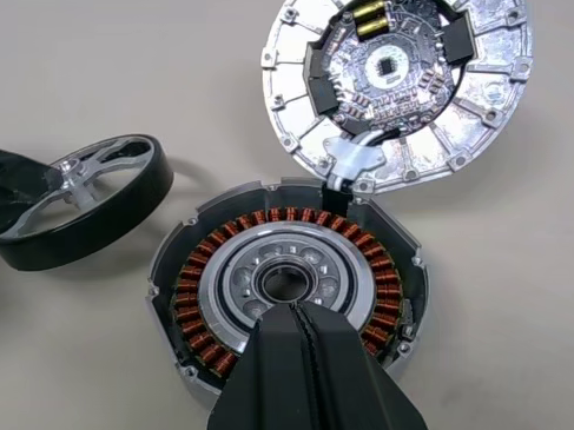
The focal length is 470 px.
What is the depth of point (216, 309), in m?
0.153
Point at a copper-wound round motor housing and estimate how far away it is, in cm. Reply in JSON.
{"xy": [261, 247], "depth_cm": 16.6}
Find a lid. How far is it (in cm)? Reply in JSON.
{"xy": [391, 83], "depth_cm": 16.8}
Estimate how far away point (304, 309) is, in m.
0.089
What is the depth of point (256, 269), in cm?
16.0
